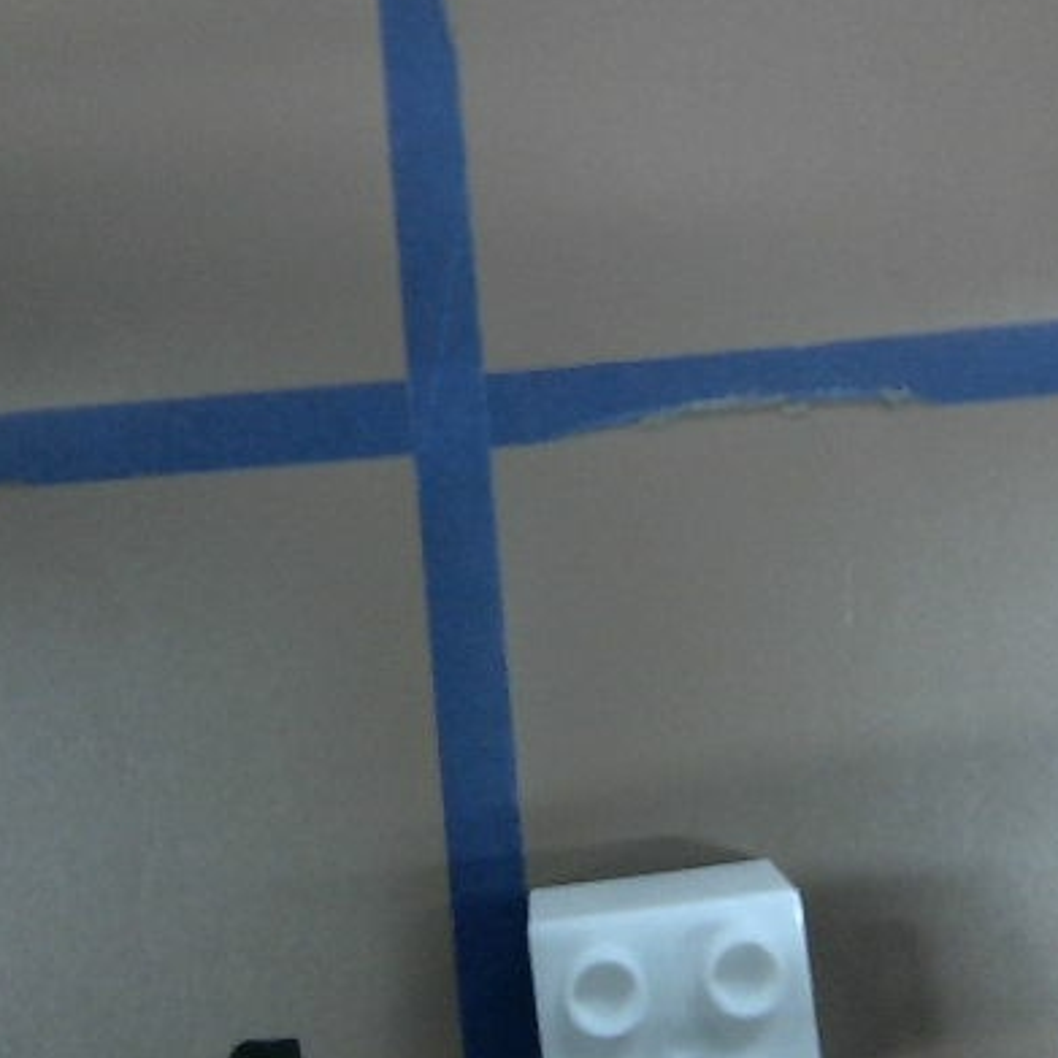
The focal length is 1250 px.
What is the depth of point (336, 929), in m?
0.17
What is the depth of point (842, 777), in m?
0.17
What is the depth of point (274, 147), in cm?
17.3
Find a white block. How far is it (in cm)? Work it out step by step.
Pixel: (672, 986)
Edge pixels: (541, 1044), (812, 1010)
Size in the image = sqrt((812 - 541)^2 + (1044 - 1010)^2) = 273 px
Actual size: about 3.2 cm
Distance = focal length * actual size / size in the image = 1250 * 3.2 / 273 = 14.7 cm
